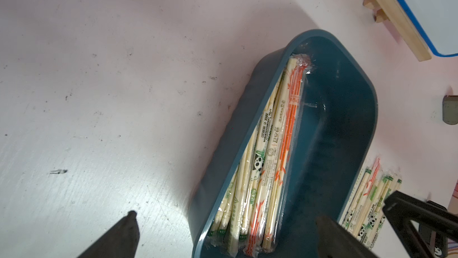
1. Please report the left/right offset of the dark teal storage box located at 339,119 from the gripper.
Something like 15.9 cm to the right.
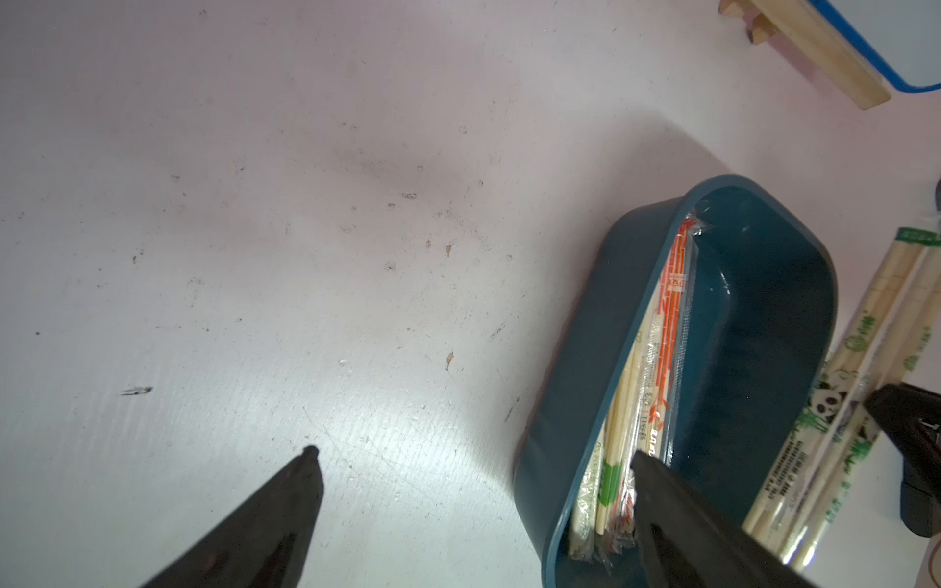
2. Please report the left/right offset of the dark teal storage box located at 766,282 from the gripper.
Something like 21.9 cm to the right.
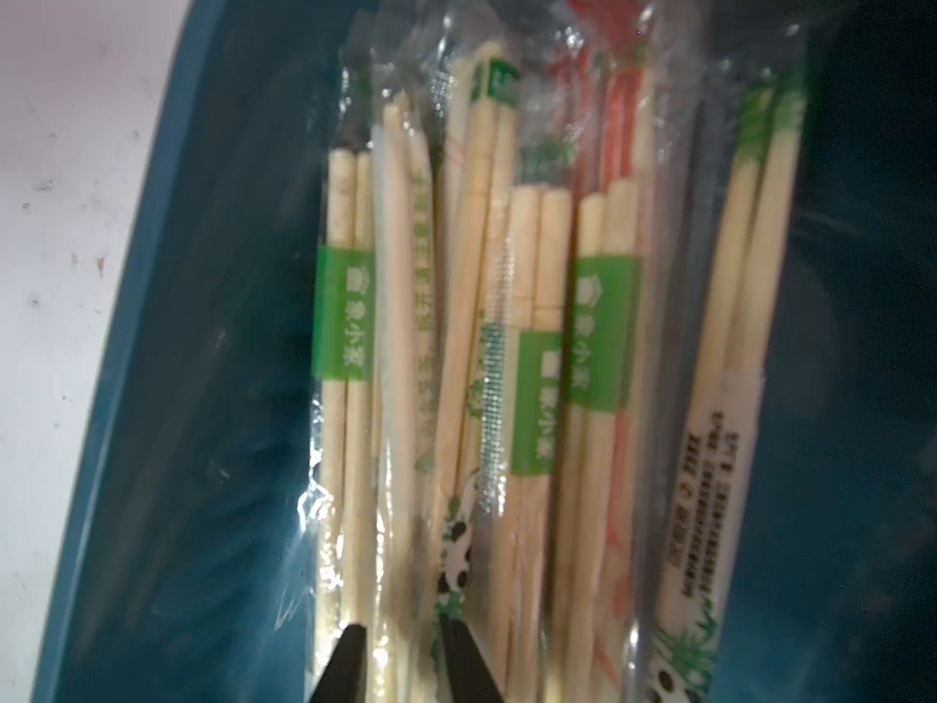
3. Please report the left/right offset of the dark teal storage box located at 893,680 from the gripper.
Something like 10.4 cm to the right.
